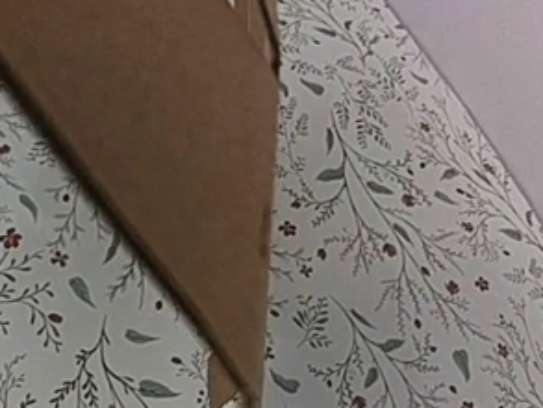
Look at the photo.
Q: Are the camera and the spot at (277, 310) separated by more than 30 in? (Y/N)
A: N
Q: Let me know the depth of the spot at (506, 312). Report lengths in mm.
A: Estimated at 611 mm.
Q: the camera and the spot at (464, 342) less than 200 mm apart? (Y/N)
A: N
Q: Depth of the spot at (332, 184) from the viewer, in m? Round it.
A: It's 0.64 m away.
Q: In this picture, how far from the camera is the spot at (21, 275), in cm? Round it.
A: I'd estimate 48 cm.
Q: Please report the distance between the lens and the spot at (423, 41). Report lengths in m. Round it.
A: Looks like 0.84 m.
